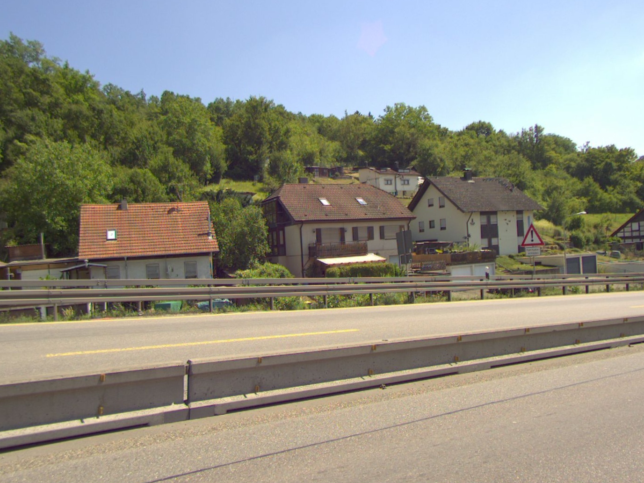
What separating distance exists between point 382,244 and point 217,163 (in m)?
43.0

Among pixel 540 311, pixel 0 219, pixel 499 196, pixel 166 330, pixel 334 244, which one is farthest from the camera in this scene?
pixel 499 196

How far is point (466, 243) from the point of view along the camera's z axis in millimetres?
48412

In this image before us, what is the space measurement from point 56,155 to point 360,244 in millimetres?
29486

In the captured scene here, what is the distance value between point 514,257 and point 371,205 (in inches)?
917

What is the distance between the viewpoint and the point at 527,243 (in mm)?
22615

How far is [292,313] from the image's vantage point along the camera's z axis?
12.0 meters

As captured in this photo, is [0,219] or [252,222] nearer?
[252,222]

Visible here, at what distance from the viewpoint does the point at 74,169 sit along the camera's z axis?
1706 inches

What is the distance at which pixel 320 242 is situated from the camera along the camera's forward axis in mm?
40249

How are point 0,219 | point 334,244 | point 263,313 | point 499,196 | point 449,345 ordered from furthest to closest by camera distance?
point 499,196 → point 0,219 → point 334,244 → point 263,313 → point 449,345

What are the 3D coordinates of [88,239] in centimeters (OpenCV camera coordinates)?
(-1815, -17, 3419)

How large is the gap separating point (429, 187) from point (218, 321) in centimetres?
5638

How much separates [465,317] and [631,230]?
85400 mm

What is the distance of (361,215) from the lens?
4281 cm

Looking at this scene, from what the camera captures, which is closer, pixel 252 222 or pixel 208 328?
pixel 208 328

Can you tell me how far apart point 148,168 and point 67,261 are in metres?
23.6

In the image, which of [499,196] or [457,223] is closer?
[457,223]

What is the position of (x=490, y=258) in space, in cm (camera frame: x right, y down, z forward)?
(1730, 175, 4984)

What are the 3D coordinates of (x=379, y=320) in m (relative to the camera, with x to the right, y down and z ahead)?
(1.30, 1.77, 10.89)

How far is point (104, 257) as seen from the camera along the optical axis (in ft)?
112

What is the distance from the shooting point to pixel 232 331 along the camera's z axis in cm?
877

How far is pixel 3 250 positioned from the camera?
4162 centimetres
